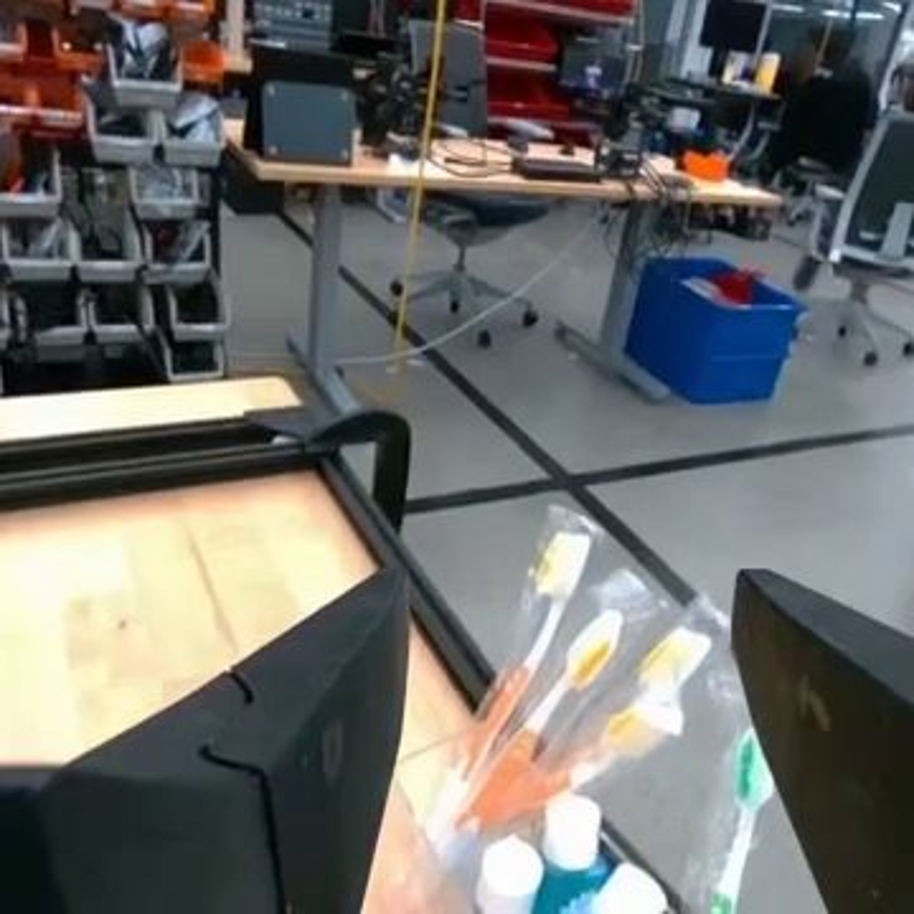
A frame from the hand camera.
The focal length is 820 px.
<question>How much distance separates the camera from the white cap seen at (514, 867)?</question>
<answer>In this image, the depth of the white cap seen at (514, 867) is roughly 30.4 centimeters.</answer>
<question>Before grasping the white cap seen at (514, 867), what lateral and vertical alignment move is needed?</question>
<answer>Lining the jaws up with the white cap seen at (514, 867) requires a translation of 0.2 centimeters to the left and 19.2 centimeters down.</answer>
